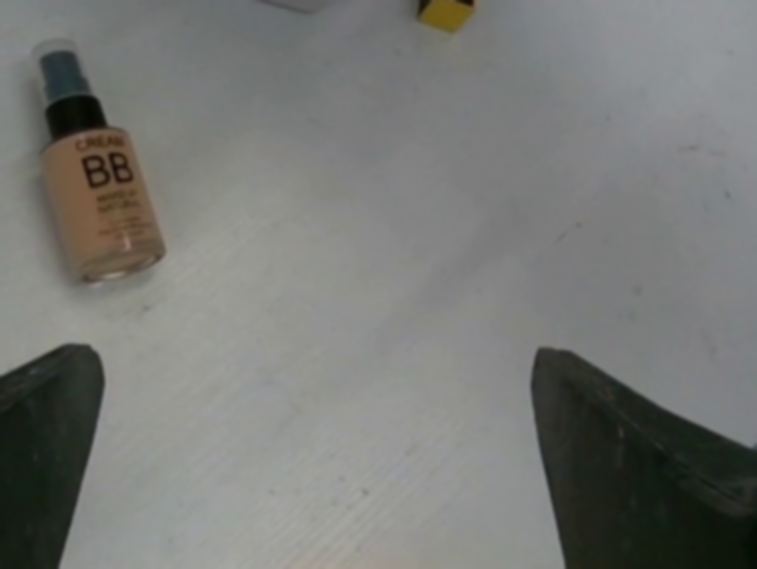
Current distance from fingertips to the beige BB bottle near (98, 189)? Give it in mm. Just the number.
178
